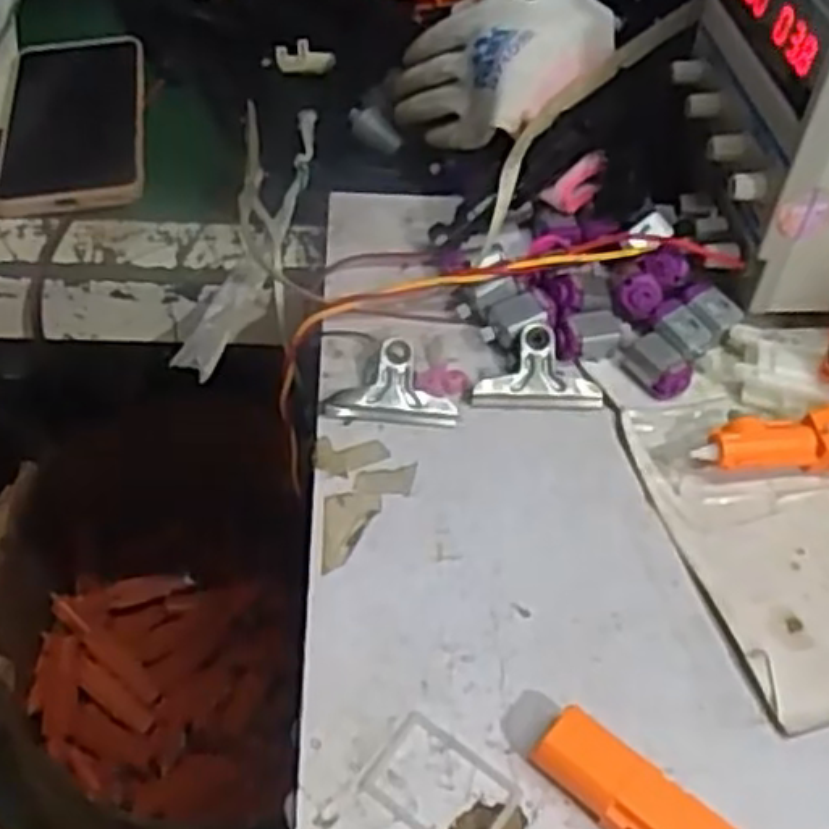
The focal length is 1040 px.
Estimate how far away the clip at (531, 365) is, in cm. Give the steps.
Endpoints: (471, 391), (604, 397)
Actual size: about 5.6 cm
Size in the image = sqrt((604 - 471)^2 + (397 - 391)^2) = 133 px
Distance from the camera = focal length * actual size / size in the image = 1040 * 5.6 / 133 = 43.8 cm
